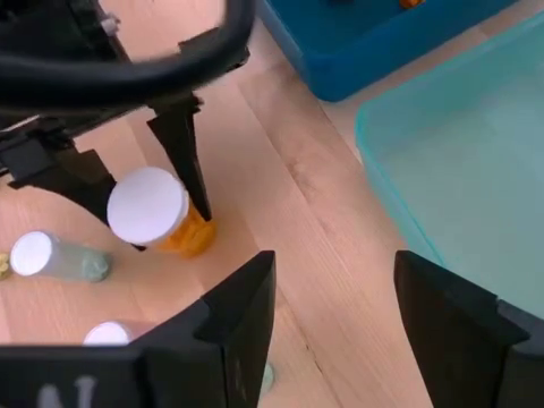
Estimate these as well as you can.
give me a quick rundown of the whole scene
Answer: Looking down at a light wood tabletop with a few small white-lidded containers on the left, one of them orange and between the jaws of another black gripper. A dark blue bin and a translucent teal bin sit toward the top and right. This camera's own black gripper fingers show at the bottom.
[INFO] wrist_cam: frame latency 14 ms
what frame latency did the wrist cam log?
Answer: 14 ms
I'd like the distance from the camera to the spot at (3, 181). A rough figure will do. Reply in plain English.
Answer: The spot at (3, 181) sits about 313mm away.
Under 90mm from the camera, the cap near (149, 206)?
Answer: No
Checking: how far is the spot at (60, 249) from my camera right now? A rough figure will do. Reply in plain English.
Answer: Approximately 224mm.
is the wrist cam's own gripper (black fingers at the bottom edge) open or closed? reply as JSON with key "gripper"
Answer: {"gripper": "open"}
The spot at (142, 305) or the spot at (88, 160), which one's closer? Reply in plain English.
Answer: The spot at (88, 160), by the look of it.
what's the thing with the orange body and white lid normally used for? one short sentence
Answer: It's a small lidded container, normally used to hold and store small items.
